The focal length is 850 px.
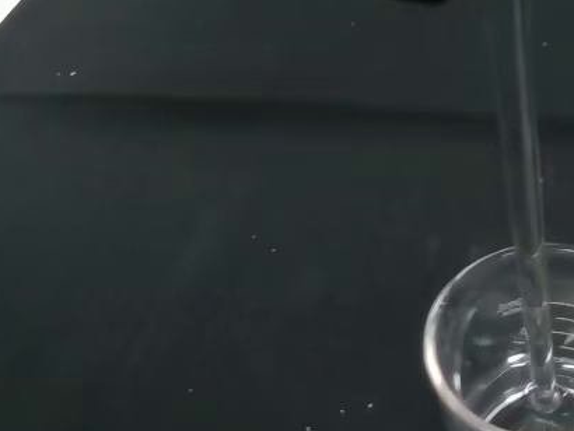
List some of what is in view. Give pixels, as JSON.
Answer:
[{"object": "small clear glass beaker", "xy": [553, 386]}, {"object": "thin glass rod", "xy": [527, 177]}]

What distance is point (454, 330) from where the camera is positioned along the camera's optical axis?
267 millimetres

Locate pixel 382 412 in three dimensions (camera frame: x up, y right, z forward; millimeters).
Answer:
(-79, 39, 346)

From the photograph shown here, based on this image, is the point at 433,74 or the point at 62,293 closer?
the point at 62,293

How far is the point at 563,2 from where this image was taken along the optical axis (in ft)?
1.609

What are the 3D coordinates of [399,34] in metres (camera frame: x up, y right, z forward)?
(0.110, 0.068, 0.510)

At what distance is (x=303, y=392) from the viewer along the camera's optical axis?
0.363 metres

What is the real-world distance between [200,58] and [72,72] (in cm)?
8.9

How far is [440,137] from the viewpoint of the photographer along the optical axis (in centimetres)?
44.2

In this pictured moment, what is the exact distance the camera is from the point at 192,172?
47.3 cm

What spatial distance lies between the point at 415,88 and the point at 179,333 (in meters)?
0.188

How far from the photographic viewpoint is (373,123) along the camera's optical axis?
46.2 centimetres

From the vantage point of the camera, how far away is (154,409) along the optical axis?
37.7cm

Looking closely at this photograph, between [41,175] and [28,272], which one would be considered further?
[41,175]

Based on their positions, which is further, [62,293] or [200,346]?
[62,293]

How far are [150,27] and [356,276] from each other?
0.273m

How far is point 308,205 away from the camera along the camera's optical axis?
434 mm

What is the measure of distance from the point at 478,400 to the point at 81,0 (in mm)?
448
